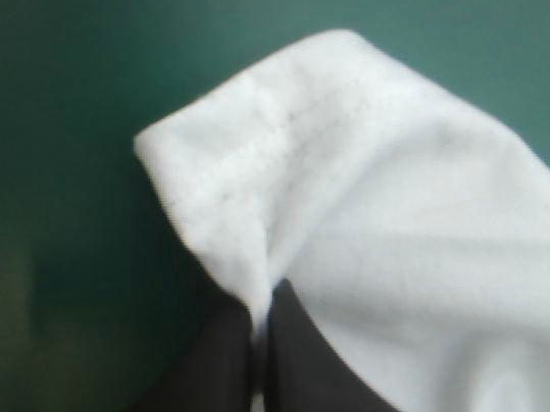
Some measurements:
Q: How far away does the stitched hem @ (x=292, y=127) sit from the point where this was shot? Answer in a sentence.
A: That's 117 millimeters.
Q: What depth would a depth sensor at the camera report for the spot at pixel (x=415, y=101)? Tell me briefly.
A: Roughly 116 millimeters.
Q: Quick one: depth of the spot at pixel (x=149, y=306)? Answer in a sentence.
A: I'd say 125 millimeters.
